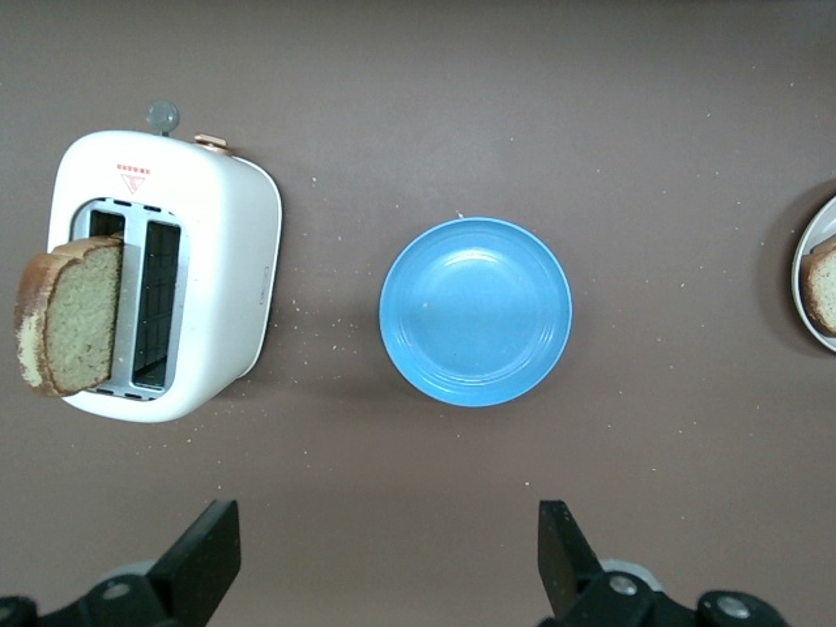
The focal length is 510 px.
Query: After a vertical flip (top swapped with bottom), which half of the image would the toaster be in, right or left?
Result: Left
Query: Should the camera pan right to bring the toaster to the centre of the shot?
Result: No
